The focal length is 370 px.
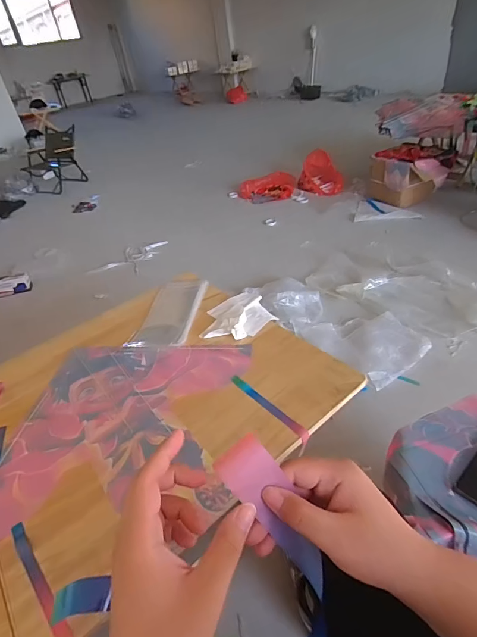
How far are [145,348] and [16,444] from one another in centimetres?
36.6

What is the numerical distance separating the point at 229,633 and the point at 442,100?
2.717 m

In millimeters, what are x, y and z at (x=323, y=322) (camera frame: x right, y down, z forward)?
(394, 18, 1740)

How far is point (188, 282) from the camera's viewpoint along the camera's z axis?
127.0cm

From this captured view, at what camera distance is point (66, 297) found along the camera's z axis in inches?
86.15

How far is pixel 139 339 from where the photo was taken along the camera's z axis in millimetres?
1070

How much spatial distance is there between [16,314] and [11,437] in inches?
59.81

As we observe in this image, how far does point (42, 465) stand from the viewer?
2.536ft

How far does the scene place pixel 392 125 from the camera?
2197mm

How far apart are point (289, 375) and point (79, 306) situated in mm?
1609

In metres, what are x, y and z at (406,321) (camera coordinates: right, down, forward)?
(0.774, 0.015, 1.724)

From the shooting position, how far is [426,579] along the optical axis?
275 millimetres

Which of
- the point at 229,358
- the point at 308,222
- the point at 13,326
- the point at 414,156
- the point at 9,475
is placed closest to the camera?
the point at 9,475

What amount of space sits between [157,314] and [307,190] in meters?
2.044

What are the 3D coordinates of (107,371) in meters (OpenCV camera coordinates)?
(-0.338, 0.138, 0.969)

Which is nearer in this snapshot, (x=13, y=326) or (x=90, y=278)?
(x=13, y=326)

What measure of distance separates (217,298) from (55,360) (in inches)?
19.78

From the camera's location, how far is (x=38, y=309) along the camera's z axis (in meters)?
2.142

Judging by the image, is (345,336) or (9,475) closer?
(9,475)

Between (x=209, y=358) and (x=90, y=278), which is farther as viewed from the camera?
(x=90, y=278)

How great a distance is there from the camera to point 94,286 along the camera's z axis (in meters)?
2.229

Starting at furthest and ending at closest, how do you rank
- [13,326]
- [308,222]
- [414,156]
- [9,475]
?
[308,222], [414,156], [13,326], [9,475]

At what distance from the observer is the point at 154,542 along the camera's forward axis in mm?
250
